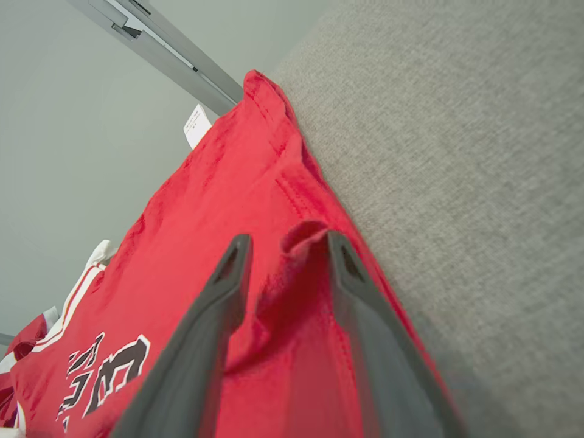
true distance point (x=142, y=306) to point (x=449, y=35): 23.3 cm.
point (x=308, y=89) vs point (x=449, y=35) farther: Point (x=308, y=89).
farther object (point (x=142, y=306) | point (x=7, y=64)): Point (x=7, y=64).
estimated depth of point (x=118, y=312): 23.0 cm.
